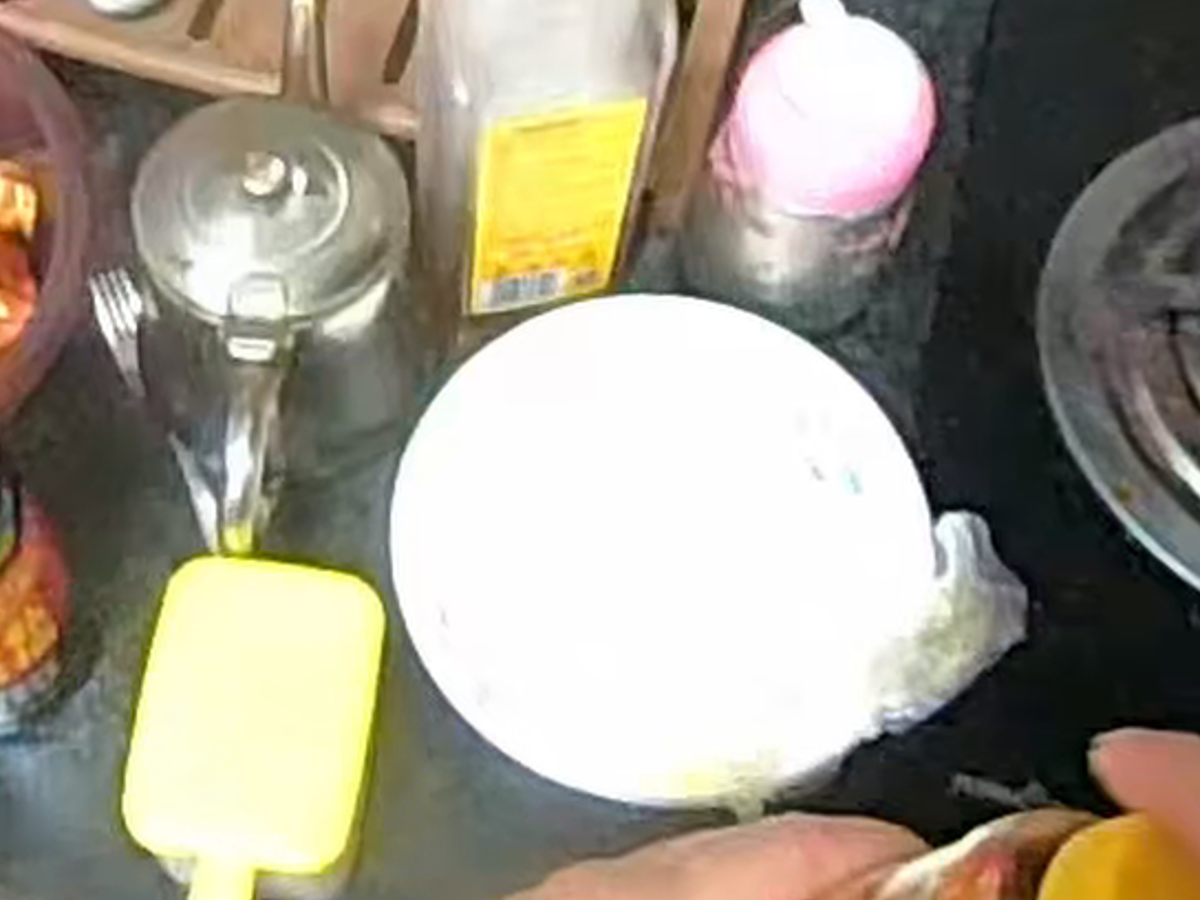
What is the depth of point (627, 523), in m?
0.58
